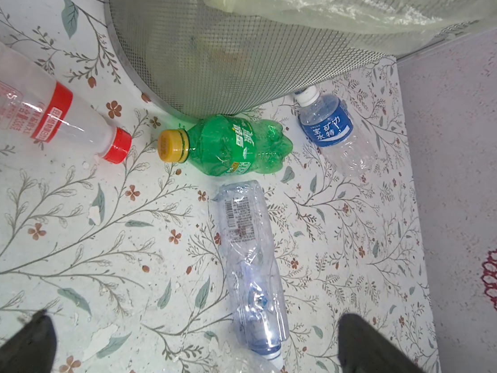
Question: Suppose the blue-labelled bottle at x=329, y=127 stays put and the gripper edges left from the camera's view. Does the gap between them shrink?
Answer: no

Question: If a push sent the blue-labelled bottle at x=329, y=127 sliding toward the green bottle at x=234, y=147, which direction would it head from the camera's viewpoint, right or left?
Answer: left

